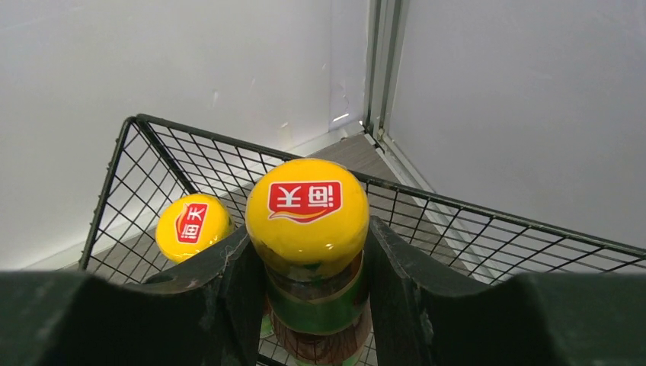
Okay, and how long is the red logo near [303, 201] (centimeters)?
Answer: 2 cm.
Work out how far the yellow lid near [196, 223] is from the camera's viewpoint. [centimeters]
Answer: 14 cm.
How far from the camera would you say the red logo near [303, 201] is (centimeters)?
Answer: 9 cm.
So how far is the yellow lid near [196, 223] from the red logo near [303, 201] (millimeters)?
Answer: 75 mm.
